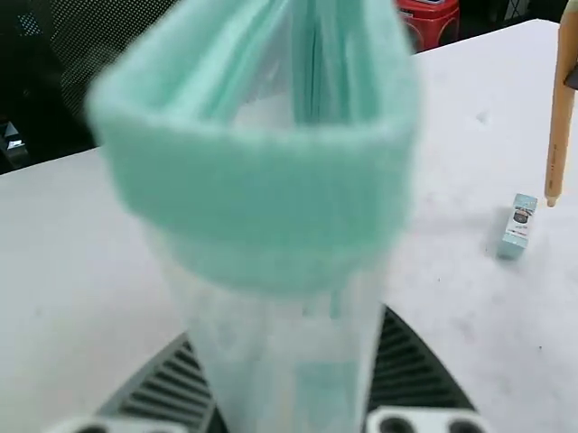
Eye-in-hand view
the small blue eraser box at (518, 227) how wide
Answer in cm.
1.5
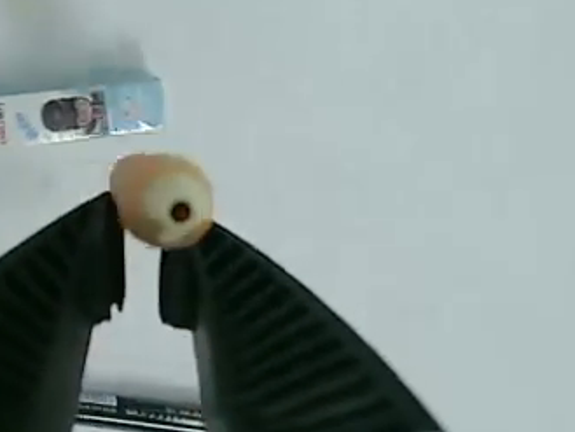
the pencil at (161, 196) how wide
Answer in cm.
1.6
